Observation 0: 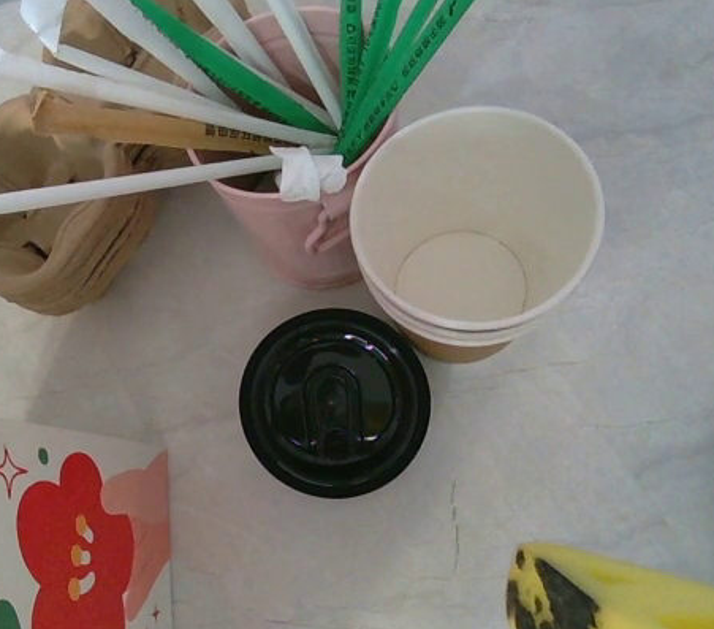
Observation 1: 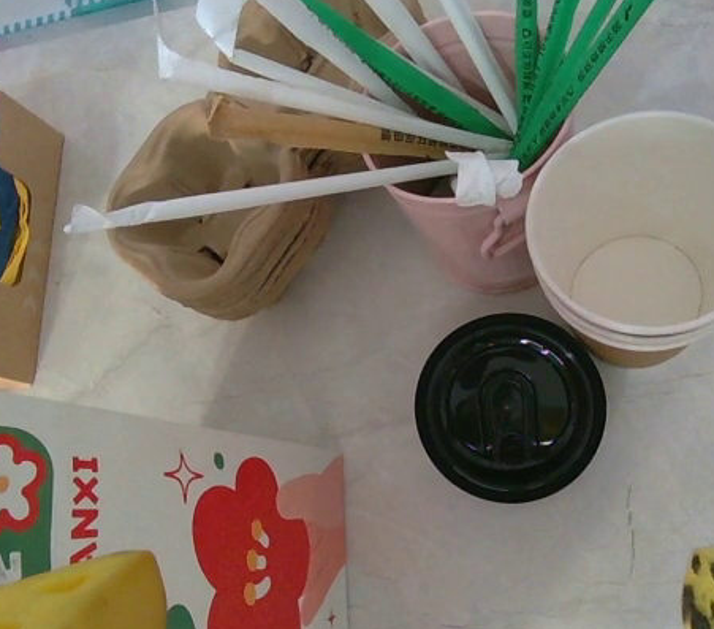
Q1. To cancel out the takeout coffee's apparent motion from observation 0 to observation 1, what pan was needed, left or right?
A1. Right

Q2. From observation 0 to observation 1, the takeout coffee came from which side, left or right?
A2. Left

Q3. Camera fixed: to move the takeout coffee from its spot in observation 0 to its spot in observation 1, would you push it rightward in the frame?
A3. Yes

